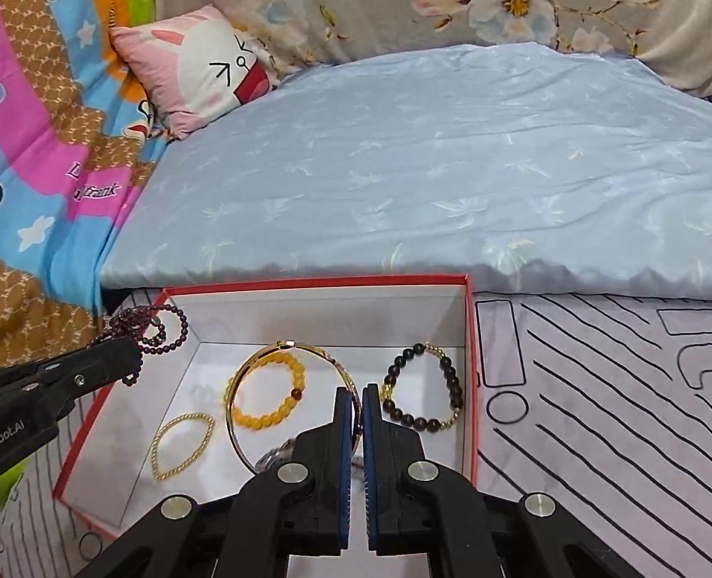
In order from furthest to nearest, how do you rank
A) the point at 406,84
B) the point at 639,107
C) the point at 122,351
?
the point at 406,84, the point at 639,107, the point at 122,351

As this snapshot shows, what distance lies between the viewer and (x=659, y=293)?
228 millimetres

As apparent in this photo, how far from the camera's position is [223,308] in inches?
10.75

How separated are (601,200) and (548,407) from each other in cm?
21.3

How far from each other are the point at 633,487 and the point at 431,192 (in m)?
0.30

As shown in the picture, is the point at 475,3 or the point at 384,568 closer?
the point at 384,568

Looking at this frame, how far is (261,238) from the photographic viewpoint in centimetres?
34.5

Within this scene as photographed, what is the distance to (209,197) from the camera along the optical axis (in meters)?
0.44

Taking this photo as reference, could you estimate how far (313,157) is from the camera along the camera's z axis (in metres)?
0.47

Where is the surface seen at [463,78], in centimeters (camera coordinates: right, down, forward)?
(22.0, -43.9, 66.9)

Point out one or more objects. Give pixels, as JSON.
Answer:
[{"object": "thin gold bangle", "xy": [240, 433]}, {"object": "yellow bead bracelet", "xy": [268, 394]}, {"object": "black bead bracelet", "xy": [426, 394]}, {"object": "thin gold chain bracelet", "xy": [180, 445]}]

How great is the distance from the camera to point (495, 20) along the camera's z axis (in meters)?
0.72

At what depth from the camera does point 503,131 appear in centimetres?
43.3

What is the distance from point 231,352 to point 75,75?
0.69 m

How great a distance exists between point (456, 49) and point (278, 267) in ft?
2.67

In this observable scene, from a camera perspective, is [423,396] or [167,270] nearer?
[423,396]

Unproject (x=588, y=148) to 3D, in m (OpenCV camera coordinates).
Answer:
(0.286, -0.178, 0.376)

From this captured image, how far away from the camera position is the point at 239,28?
841mm
